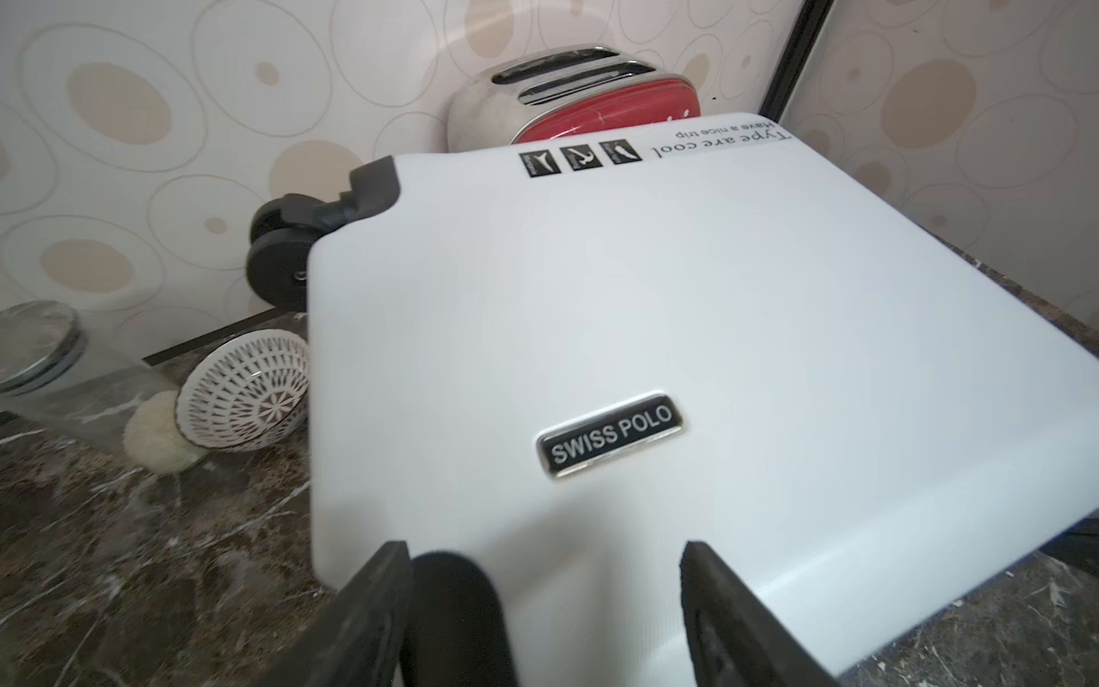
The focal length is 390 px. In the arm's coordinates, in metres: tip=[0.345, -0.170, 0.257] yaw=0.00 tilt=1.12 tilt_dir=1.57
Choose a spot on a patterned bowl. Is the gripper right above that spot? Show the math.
Patterned bowl: at (242, 394)
Spot straight below the gripper: (546, 574)
Error right in the image ≈ -0.296 m
Error up in the image ≈ 0.172 m
Image right, in the arm's axes = (cos(yaw), sin(yaw)) = (cos(0.00), sin(0.00)) = (1.000, 0.000)
Image up, in the arm's axes = (-sin(yaw), cos(yaw)) = (0.000, 1.000)
Move = error right × image right + error up × image up = -0.296 × (1.000, 0.000) + 0.172 × (0.000, 1.000) = (-0.296, 0.172) m
Target = tip + move = (0.345, -0.170) + (-0.296, 0.172) = (0.049, 0.002) m
Distance to move = √((-0.296)² + 0.172²) = 0.342 m
Lined up (within 0.02 m)? 0.342 ≥ 0.02, so no
